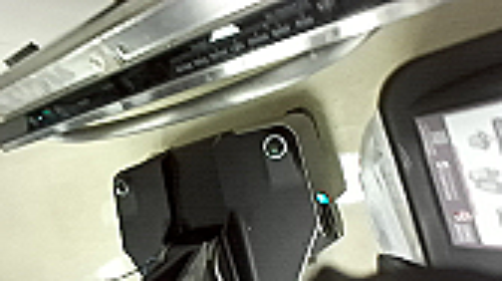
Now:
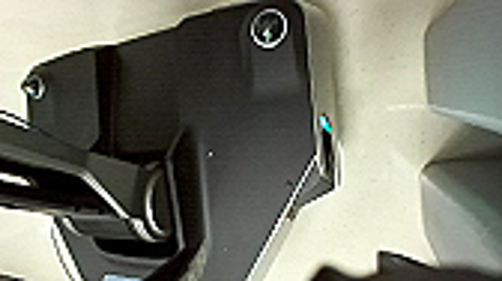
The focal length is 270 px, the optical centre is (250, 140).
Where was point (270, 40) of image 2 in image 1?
[276, 154]
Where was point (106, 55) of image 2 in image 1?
[167, 162]
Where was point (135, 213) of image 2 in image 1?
[210, 276]
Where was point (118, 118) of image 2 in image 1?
[181, 203]
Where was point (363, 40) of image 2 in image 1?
[344, 118]
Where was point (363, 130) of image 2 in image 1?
[357, 182]
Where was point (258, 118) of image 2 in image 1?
[277, 202]
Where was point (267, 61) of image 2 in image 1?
[276, 166]
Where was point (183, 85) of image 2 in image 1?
[225, 183]
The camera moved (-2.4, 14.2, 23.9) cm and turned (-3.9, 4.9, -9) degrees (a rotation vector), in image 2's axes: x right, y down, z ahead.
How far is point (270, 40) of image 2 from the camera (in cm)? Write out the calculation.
In image 1: (276, 154)
Lens distortion: small
Without the rotation = (276, 154) rotated by (3.9, -4.9, 9) degrees = (252, 138)
Disparity in y = 138 - 40 = 98 px
Pixels from centre = 138 - 140 = -2 px
Depth = (focal length * move down - pixels from centre * move ahead) / disparity = (270 * 14.2 - (-2) * 23.9) / 98 = (3834 - (-47.8)) / 98 = 3881.8 / 98 = 39.6 cm
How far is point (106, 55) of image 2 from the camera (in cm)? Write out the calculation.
In image 1: (167, 162)
Lens distortion: small
Without the rotation = (167, 162) rotated by (3.9, -4.9, 9) degrees = (140, 129)
Disparity in y = 129 - 55 = 74 px
Pixels from centre = 129 - 140 = -11 px
Depth = (focal length * move down - pixels from centre * move ahead) / disparity = (270 * 14.2 - (-11) * 23.9) / 74 = (3834 - (-262.9)) / 74 = 4096.9 / 74 = 55.4 cm
